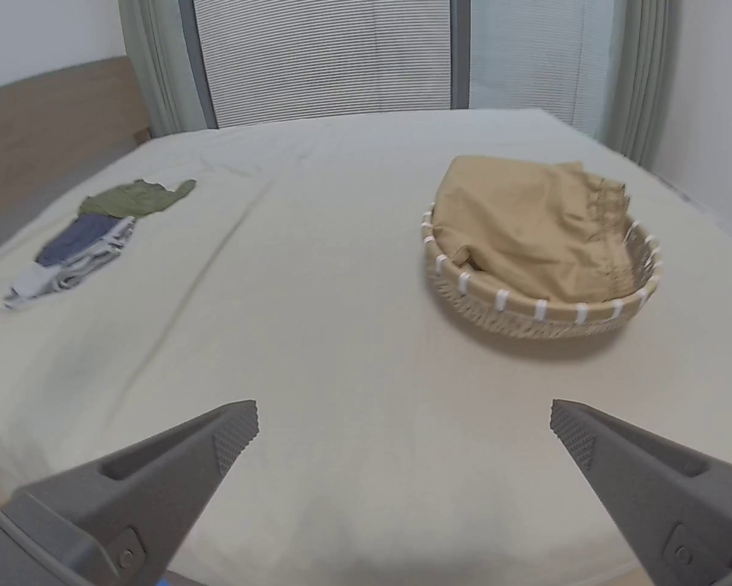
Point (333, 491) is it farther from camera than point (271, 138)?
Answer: no
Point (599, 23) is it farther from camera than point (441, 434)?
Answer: yes
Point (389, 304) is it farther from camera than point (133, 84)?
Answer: no
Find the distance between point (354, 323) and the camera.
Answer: about 34.3 centimetres
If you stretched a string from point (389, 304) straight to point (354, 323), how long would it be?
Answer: about 4.5 centimetres
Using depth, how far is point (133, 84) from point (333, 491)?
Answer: about 188.2 centimetres
